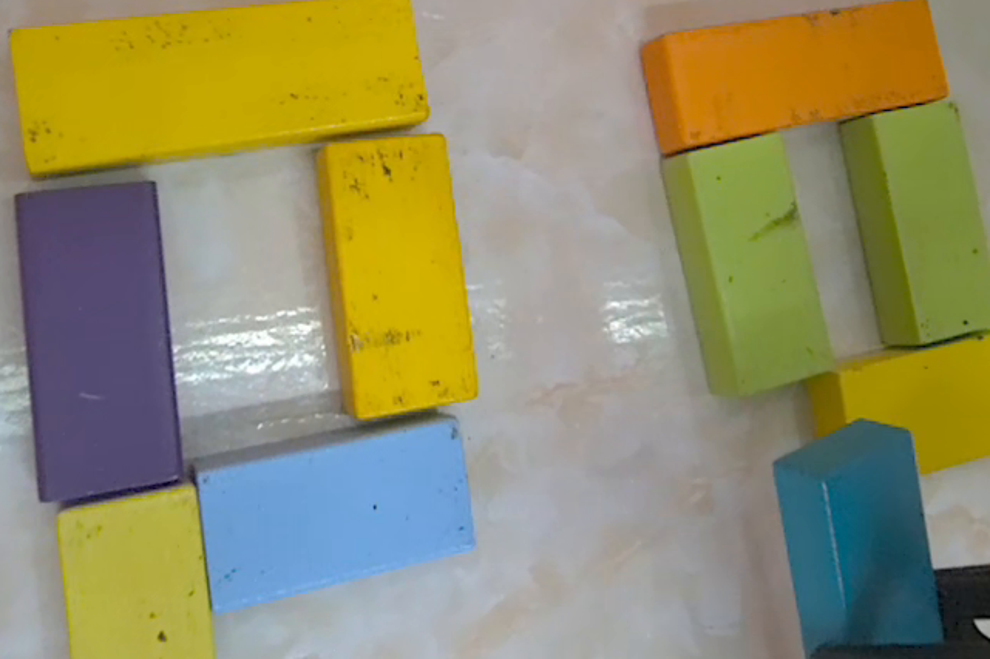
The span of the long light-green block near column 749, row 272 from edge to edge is 1.3in.
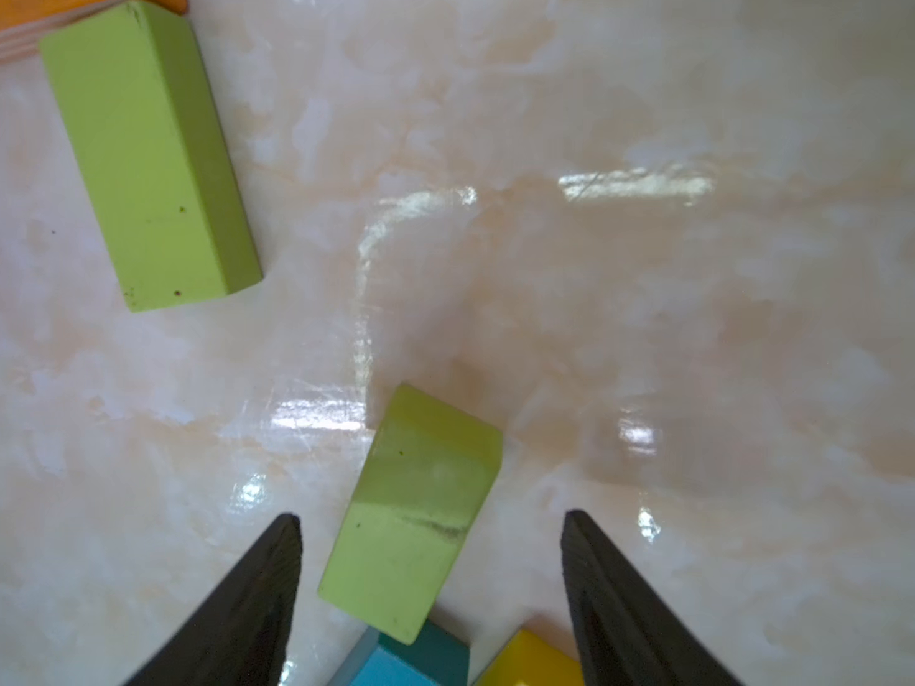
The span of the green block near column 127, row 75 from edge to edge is 1.3in.
